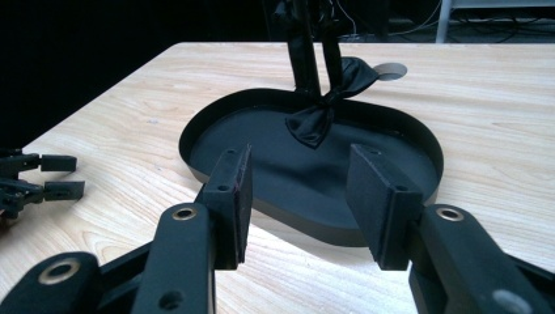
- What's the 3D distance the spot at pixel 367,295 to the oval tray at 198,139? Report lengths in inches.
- about 11.0 inches
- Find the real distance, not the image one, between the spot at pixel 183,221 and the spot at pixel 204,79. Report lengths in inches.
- about 19.8 inches
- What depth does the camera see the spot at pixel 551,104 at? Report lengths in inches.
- about 11.3 inches
